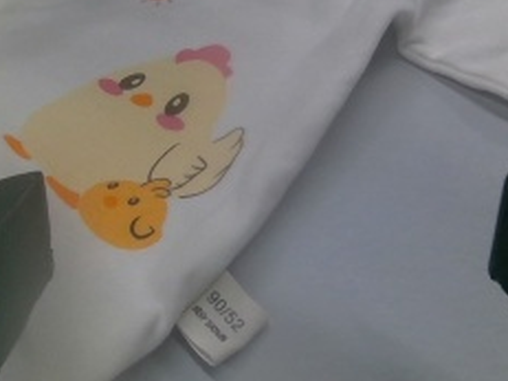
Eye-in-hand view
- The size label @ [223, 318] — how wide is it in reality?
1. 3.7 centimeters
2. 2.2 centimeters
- 2
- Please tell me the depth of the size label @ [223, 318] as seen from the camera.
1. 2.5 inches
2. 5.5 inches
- 2
